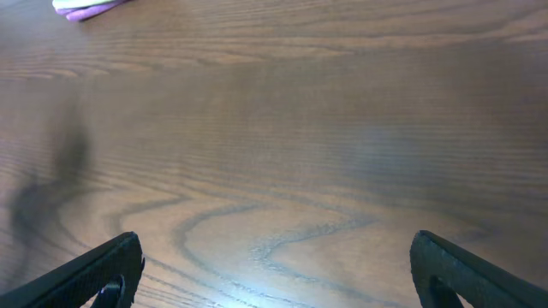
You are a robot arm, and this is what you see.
Between pixel x=403, y=29 and pixel x=378, y=186, the lens is nearest to pixel x=378, y=186.
The depth at pixel x=210, y=249 is 0.281 m.
The z-distance from the camera to pixel x=97, y=43 is 0.481 m.
The Euclidean distance from pixel x=97, y=43 to pixel x=403, y=29 measures 0.487 m.
Pixel x=221, y=151 and pixel x=154, y=257 sit about 0.134 m from each other.
The picture puts pixel x=221, y=151 at a depth of 0.318 m.
Pixel x=378, y=186 and pixel x=210, y=249 sit about 0.175 m from each other.
